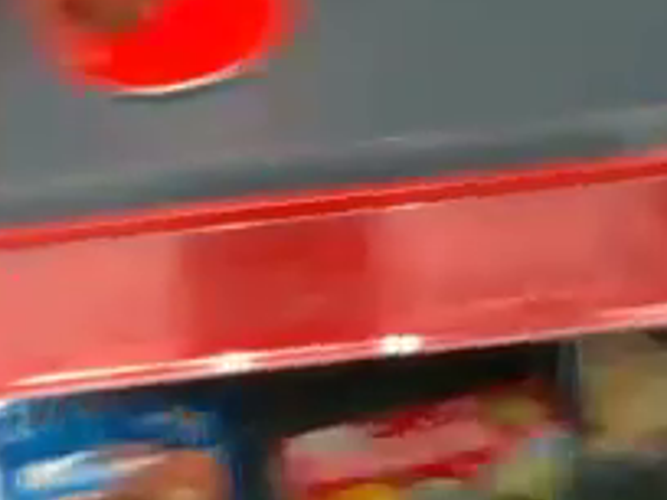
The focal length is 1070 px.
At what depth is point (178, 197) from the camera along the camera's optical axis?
0.796 feet

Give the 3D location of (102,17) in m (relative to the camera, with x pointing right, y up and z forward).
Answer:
(-0.052, 0.052, 0.244)

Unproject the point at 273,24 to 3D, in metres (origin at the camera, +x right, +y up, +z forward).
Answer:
(-0.015, 0.053, 0.263)

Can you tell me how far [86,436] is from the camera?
566 mm

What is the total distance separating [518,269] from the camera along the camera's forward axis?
0.245 m

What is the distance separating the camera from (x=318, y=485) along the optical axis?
55.2 centimetres

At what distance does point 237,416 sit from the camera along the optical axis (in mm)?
587

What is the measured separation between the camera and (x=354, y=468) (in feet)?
1.818

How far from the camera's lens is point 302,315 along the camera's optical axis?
0.246m

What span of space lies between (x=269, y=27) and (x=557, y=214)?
82mm

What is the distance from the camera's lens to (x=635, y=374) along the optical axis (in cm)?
58.5

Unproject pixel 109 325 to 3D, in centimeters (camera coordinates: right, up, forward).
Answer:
(-5.2, -1.8, 24.3)

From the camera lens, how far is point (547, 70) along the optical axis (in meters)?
0.260

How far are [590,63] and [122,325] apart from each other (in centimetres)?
12.5
